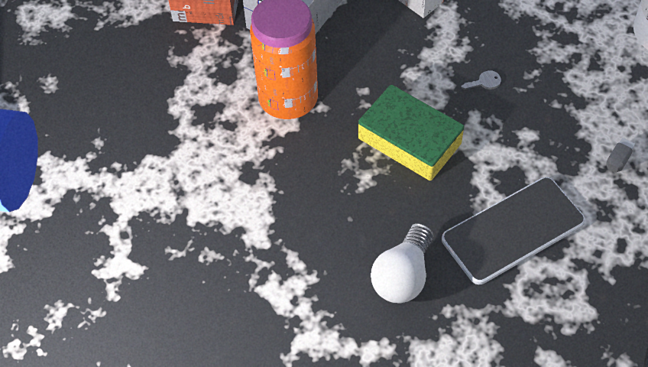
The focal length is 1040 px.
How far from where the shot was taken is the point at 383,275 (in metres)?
1.030

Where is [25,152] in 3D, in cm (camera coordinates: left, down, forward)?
(21.7, -2.2, 75.3)

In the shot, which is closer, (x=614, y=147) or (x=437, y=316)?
(x=437, y=316)

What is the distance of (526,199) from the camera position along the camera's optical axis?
1120 millimetres

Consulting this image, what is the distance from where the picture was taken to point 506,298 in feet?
3.501

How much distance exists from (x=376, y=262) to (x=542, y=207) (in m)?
0.203

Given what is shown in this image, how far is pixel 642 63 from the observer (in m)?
1.228

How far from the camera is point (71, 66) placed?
1244 millimetres

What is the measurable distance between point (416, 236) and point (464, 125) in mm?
183

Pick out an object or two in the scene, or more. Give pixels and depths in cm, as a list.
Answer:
- bulb (403,267): 102.7 cm
- key (485,81): 121.4 cm

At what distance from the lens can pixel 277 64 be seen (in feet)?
3.625

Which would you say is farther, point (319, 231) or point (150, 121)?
point (150, 121)

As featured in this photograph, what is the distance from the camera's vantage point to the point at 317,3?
1.224 meters

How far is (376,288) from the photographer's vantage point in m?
1.043

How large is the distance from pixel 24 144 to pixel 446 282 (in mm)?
494

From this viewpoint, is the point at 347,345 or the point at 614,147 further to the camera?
the point at 614,147

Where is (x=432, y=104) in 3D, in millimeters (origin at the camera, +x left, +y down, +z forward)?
(-125, -92, 1202)

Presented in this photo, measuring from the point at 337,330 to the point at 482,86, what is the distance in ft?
1.158
